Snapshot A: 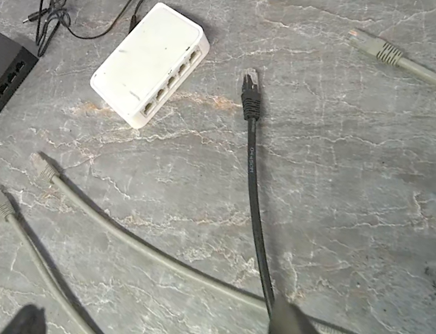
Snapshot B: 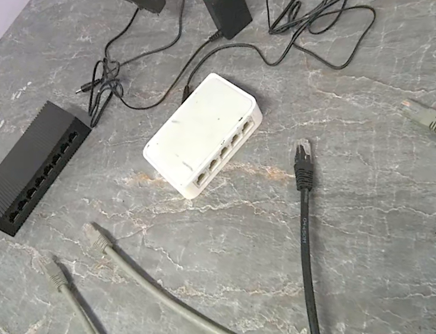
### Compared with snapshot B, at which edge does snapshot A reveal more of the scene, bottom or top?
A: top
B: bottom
B

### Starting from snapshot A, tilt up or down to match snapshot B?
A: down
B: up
B

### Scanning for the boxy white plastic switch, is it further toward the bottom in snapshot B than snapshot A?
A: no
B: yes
B

